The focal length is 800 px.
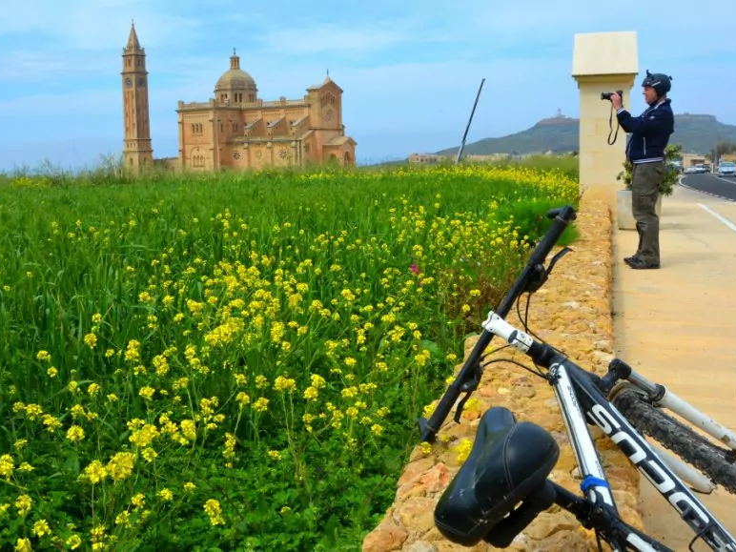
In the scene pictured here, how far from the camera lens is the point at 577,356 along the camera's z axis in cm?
397

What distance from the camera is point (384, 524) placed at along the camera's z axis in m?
2.46

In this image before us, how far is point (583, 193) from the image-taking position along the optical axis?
13.4 meters

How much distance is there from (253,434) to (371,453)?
51 centimetres

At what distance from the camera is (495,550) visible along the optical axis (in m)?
2.33

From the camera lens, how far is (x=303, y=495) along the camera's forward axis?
2842 millimetres

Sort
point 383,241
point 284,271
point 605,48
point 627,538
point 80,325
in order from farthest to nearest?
point 605,48 → point 383,241 → point 284,271 → point 80,325 → point 627,538

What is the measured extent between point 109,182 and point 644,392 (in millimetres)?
15384

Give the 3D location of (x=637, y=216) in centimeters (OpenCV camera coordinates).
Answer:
(267, -59, 806)

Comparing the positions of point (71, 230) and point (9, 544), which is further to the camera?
point (71, 230)

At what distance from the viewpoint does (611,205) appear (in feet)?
45.5

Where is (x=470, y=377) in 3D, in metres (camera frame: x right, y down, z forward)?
(0.29, 0.28, 2.26)

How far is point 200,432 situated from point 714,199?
2066 centimetres

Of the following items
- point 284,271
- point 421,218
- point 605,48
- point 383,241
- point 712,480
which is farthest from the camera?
point 605,48

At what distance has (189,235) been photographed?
6.47m

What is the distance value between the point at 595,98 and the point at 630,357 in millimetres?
9771

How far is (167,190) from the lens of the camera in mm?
11765

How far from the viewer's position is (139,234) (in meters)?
6.34

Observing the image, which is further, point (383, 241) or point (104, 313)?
point (383, 241)

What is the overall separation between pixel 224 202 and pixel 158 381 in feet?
18.7

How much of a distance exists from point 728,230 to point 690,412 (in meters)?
10.6

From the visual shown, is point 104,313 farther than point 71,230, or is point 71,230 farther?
point 71,230

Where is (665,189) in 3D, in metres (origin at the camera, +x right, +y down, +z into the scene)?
(4.75, -1.38, 12.95)
